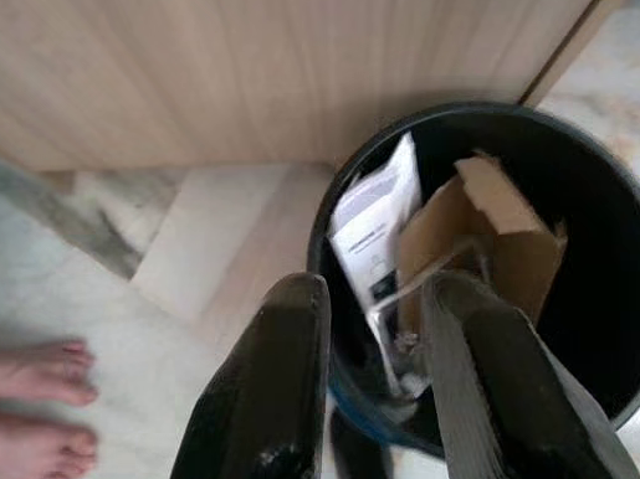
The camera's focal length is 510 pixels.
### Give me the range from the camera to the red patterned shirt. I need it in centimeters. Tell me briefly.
I can't spot any red patterned shirt.

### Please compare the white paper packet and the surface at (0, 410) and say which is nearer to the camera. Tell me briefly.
Looks like the white paper packet.

